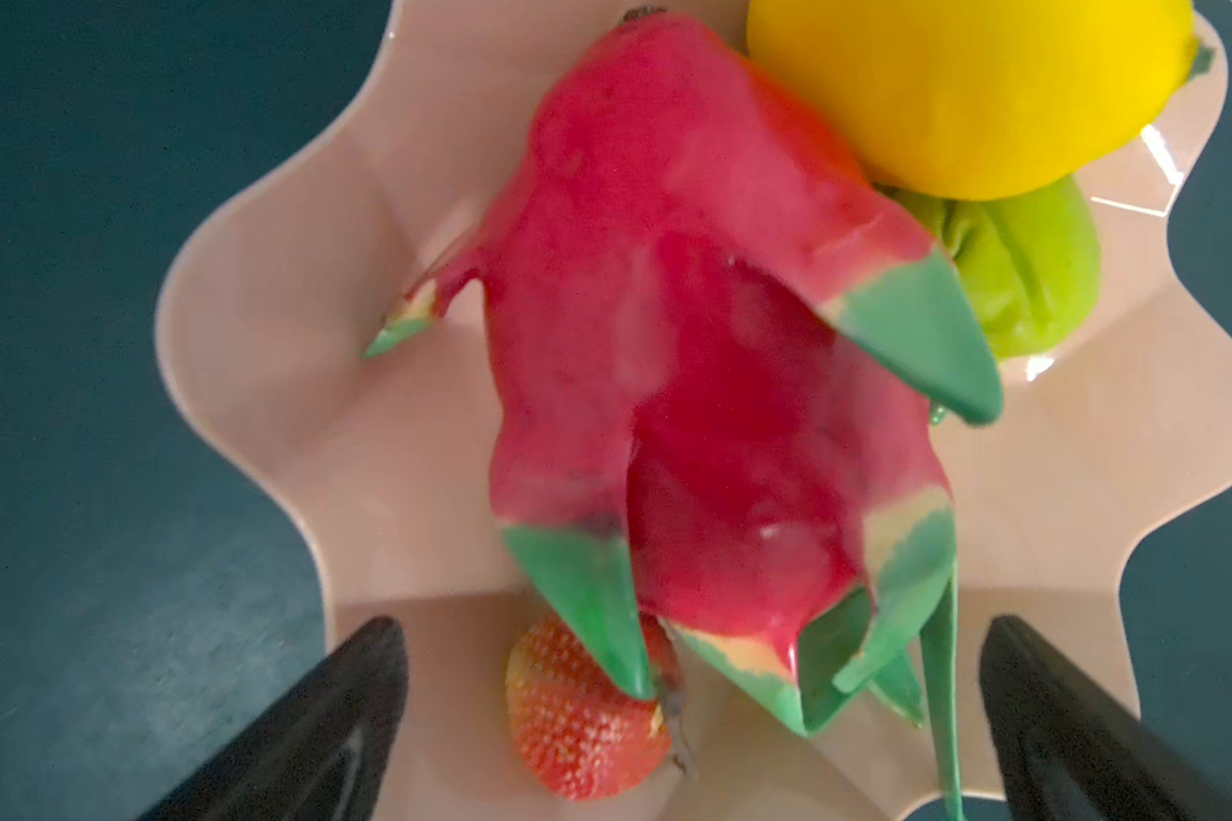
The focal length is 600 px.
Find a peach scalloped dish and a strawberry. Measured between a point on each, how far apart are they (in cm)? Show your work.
Peach scalloped dish: pixel (291, 322), depth: about 11.1 cm
Strawberry: pixel (575, 718), depth: about 11.9 cm
Difference across the image: about 9.0 cm
Depth difference = 11.9 - 11.1 = 0.8 cm
Distance = sqrt(difference across the image^2 + depth difference^2) = sqrt(9.0^2 + 0.8^2) = 9.0 cm
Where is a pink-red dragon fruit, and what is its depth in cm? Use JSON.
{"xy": [705, 377], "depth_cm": 9.3}
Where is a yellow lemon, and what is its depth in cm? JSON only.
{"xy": [969, 18], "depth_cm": 10.1}
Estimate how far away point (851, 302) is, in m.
0.08
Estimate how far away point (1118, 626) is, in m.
0.17
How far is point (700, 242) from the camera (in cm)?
8.8
